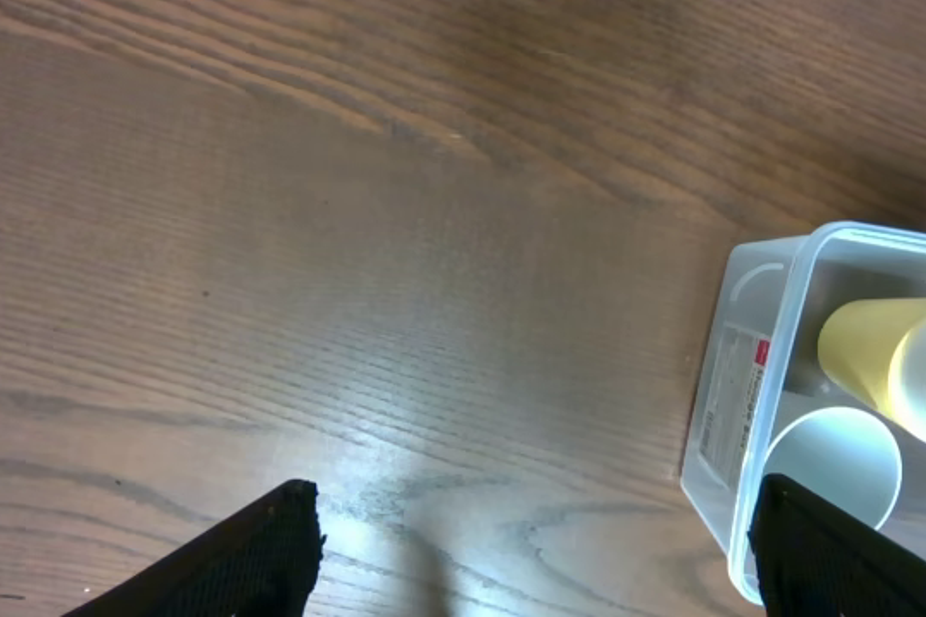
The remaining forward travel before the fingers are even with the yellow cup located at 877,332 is 7.2 inches.
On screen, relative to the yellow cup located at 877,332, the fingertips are lower.
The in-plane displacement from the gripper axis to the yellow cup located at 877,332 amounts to 7.2 inches right and 2.6 inches down.
